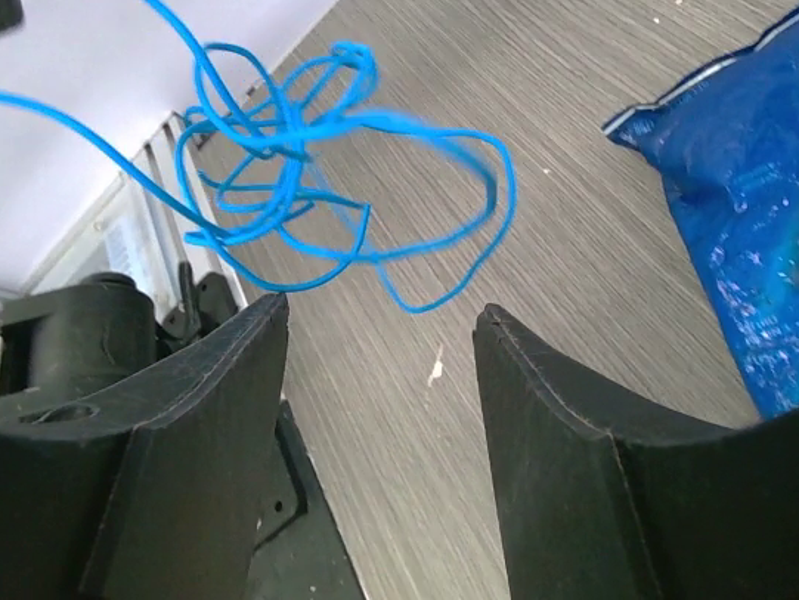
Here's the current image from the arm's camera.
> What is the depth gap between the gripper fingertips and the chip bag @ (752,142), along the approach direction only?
4 inches
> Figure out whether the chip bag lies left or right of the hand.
right
